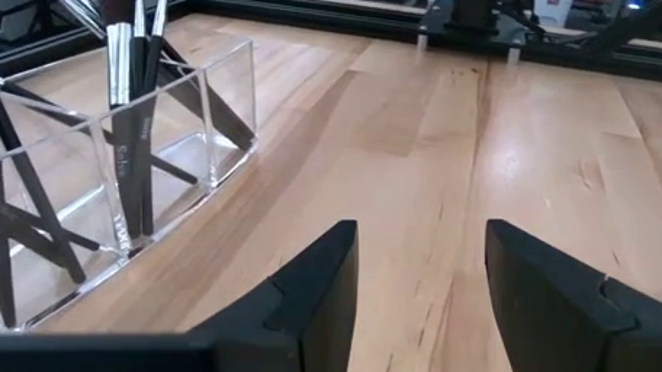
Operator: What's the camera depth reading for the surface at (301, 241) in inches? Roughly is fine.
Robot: 10 inches
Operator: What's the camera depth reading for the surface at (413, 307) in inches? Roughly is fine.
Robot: 9 inches
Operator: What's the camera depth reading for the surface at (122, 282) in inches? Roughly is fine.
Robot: 9 inches
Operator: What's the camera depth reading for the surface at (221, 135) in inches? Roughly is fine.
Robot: 12 inches
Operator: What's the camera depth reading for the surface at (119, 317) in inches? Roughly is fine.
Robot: 9 inches
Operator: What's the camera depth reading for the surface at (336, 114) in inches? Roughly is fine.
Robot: 15 inches
